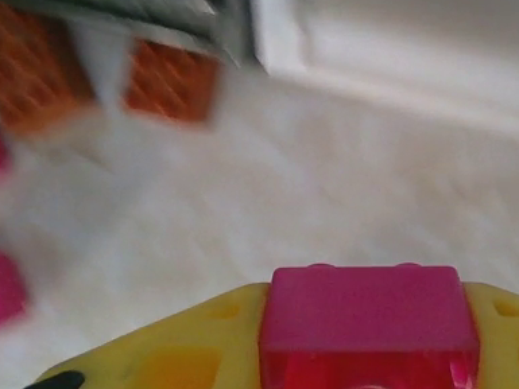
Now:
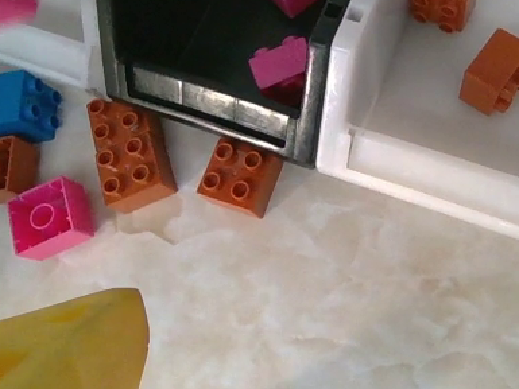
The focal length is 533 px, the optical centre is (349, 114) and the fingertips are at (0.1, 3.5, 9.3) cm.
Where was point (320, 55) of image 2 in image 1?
out of view
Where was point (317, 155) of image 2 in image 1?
[261, 48]
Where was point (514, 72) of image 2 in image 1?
out of view
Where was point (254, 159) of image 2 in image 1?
[181, 67]
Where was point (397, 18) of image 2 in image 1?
out of view
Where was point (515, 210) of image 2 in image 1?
out of view
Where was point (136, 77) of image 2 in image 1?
out of view
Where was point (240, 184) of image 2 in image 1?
[170, 97]
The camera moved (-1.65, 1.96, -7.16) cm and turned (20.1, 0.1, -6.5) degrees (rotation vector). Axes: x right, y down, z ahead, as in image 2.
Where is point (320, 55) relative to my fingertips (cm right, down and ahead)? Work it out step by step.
Match in image 1: out of view, so can't triangulate
Depth ≈ 22.5 cm
Right of the camera = (x − centre x) × depth / focal length = (320 − 349) × 22.5 / 533 = -1.2 cm
Down from the camera = (y − centre y) × depth / focal length = (55 − 114) × 22.5 / 533 = -2.5 cm
Offset = (right, down, depth) − fingertips = (-1.2, -2.5, 22.5) − (0.1, 3.5, 9.3) = (-1.3, -6.0, 13.2) cm
Between the fingers? no
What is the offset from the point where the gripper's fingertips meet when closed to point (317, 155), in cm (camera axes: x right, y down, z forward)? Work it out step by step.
Match in image 1: (261, 48)
Lens distortion: small
Corrected for the turn = (261, 48) rotated by (-20.1, -0.1, 6.5) degrees = (256, 227)
Disparity in y = 227 − 155 = 72 px
Pixels from centre = 227 − 114 = 113 px
Depth = (focal length × move down − pixels from centre × move ahead) / disparity = (533 × 1.96 − 113 × (-7.16)) / 72 = (1044.68 − (-809.08)) / 72 = 1853.76 / 72 = 25.7 cm
Right of the camera = (x − centre x) × depth / focal length = (317 − 349) × 25.7 / 533 = -1.5 cm
Down from the camera = (y − centre y) × depth / focal length = (155 − 114) × 25.7 / 533 = 2.0 cm
Offset = (right, down, depth) − fingertips = (-1.5, 2.0, 25.7) − (0.1, 3.5, 9.3) = (-1.6, -1.5, 16.4) cm
Between the fingers? no
